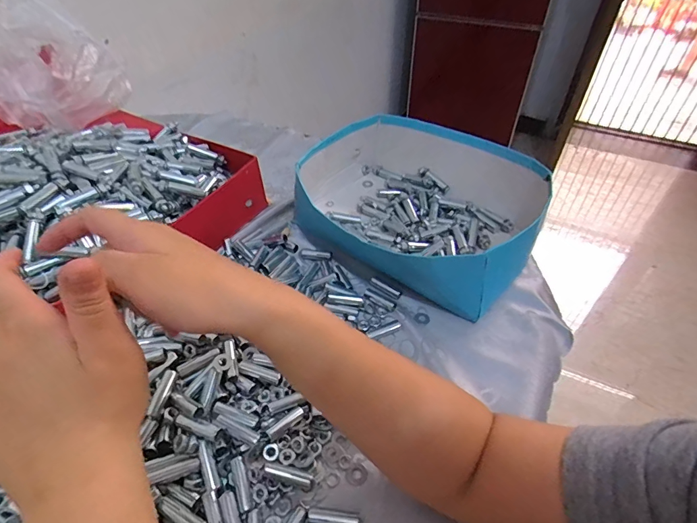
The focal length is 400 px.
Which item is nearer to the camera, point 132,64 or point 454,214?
point 454,214

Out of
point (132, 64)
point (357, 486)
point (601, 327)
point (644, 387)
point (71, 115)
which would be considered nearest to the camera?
point (357, 486)

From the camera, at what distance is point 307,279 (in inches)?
18.77

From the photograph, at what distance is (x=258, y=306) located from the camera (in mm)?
219

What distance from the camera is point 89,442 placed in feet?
0.588

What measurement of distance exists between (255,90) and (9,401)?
115.3 centimetres

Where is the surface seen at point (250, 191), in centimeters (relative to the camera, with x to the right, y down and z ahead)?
(-13.2, -9.4, 54.5)

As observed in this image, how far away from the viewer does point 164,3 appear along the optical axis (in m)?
0.932

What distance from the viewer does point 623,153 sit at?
235.0 cm

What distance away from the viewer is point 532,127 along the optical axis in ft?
7.813

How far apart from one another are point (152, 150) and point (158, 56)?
57.0cm

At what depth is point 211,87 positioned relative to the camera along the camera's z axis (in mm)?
1069

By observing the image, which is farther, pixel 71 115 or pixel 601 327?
pixel 601 327

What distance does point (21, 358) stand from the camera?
179 mm

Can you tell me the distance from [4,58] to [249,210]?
333mm

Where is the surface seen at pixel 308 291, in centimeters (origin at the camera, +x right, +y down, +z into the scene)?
(-4.7, 3.6, 46.2)

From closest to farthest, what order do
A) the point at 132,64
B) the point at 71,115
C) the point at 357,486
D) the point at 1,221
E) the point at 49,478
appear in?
1. the point at 49,478
2. the point at 357,486
3. the point at 1,221
4. the point at 71,115
5. the point at 132,64

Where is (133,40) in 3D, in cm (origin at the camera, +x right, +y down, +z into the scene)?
(-48.5, -50.0, 92.7)

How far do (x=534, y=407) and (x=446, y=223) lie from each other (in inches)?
10.01

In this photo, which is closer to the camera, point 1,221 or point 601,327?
point 1,221

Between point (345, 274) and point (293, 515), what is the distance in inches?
10.22

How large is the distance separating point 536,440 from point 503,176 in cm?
37.8

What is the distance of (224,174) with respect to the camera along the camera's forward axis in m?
0.560
